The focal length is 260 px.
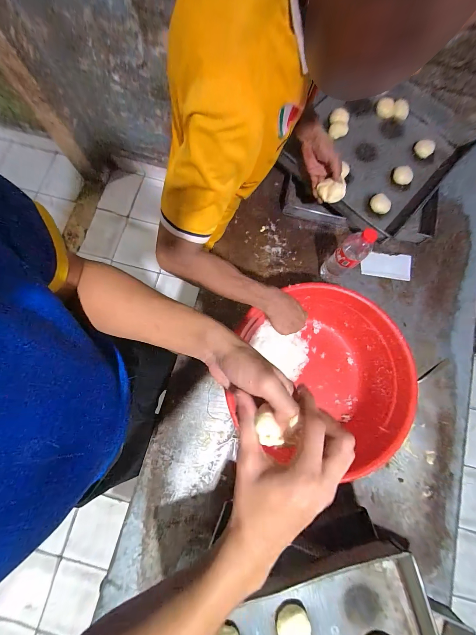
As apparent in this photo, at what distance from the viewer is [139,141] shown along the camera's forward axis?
145.1 centimetres

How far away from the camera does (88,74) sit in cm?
118.1

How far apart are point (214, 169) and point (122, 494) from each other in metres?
1.62

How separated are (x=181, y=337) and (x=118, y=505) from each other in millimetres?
1509

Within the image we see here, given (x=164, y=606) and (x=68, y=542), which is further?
(x=68, y=542)

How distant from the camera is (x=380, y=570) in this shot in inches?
18.92

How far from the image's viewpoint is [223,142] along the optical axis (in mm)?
323

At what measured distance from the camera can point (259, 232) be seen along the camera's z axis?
2.635 feet

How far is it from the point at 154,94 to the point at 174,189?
1136mm

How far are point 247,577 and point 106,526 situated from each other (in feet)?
5.00

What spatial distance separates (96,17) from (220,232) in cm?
100.6

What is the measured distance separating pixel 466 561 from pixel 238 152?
7.188 feet

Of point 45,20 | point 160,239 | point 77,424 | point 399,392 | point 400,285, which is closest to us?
point 77,424

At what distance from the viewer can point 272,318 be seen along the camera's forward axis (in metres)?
0.57

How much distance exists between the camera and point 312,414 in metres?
0.25

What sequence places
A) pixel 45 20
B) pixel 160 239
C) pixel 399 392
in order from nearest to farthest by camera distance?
pixel 160 239, pixel 399 392, pixel 45 20

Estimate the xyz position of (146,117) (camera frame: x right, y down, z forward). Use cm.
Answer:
(-46.6, -101.9, 130.7)

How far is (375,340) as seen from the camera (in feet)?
2.16

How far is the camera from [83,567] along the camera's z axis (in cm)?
123.4

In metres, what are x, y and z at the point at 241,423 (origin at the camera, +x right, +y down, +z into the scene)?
(0.004, 0.105, 0.256)

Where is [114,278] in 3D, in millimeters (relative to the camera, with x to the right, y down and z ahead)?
(-162, -50, 335)

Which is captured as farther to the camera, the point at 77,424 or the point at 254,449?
the point at 77,424

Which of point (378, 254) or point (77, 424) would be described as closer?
point (77, 424)
